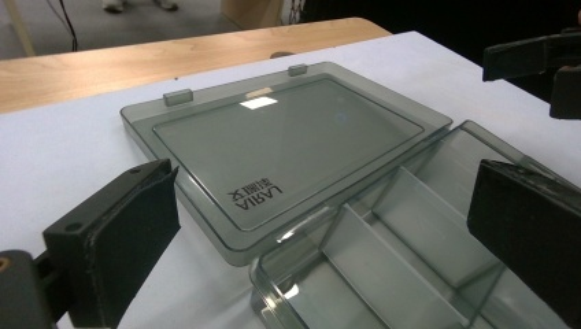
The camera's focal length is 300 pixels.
The z-distance from the camera to the spot at pixel [87, 71] is 25.8 cm.
The z-distance from the camera to the spot at pixel [266, 300] is 10.4 cm.
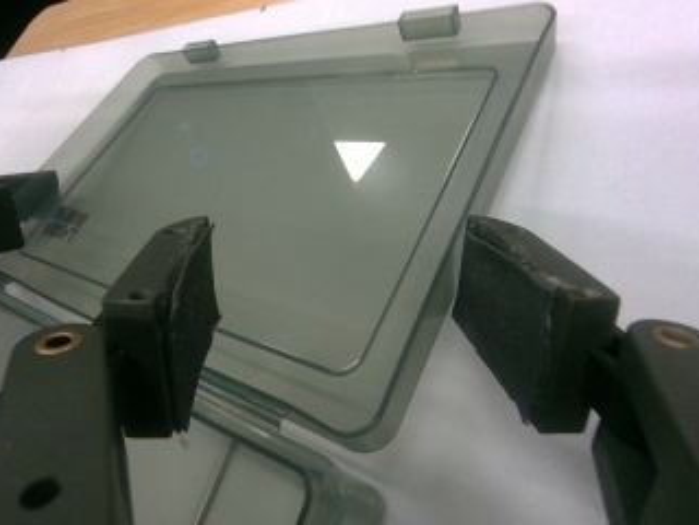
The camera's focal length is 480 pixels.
The z-distance from the camera to the spot at pixel [658, 167] is 12.3 cm.
The z-distance from the camera to the spot at pixel [619, 272] is 11.6 cm.
